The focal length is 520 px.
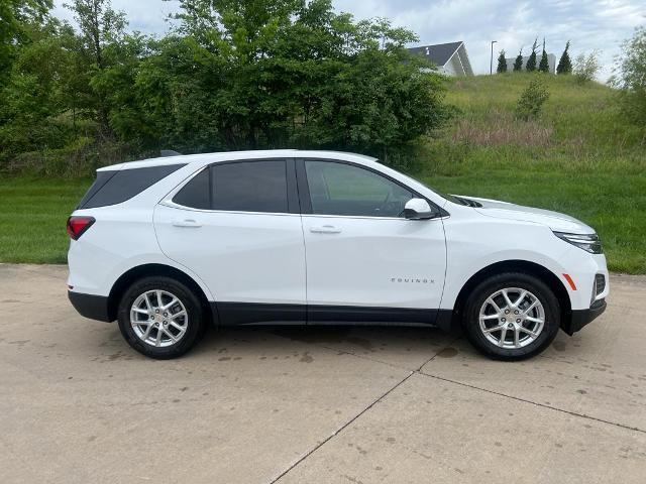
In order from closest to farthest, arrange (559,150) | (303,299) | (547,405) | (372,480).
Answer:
1. (372,480)
2. (547,405)
3. (303,299)
4. (559,150)

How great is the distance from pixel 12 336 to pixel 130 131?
12844 mm

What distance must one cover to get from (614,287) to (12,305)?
272 inches

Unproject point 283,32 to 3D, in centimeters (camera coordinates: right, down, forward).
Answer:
(-110, -579, 1452)

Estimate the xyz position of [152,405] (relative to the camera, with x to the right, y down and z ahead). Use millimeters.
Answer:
(-1158, 1117, 3574)

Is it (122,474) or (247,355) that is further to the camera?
(247,355)

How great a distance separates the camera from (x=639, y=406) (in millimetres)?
3441

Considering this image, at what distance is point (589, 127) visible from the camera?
60.9 ft

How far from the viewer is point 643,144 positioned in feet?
53.6

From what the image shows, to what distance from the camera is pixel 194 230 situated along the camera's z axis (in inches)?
166

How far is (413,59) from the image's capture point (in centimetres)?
1476

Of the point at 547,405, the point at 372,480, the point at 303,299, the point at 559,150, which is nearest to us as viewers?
the point at 372,480

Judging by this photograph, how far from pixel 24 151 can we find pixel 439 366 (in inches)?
791

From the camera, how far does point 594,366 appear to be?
409 cm

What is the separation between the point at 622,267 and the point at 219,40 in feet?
37.6

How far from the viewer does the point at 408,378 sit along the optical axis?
391 centimetres

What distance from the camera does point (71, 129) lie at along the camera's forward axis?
19.0m

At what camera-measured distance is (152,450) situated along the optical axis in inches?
120

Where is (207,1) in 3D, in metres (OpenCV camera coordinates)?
(-3.39, -7.06, 15.39)

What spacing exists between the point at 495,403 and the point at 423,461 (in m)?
0.86

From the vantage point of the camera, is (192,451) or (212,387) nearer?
(192,451)

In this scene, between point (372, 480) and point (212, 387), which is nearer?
point (372, 480)

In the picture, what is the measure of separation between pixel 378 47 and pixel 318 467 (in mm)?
13480
